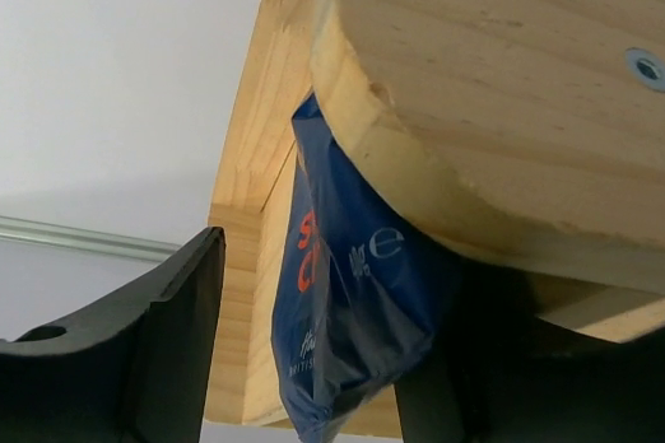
- Please say if the bag near [368, 285] is on the left or right of the tool.
= right
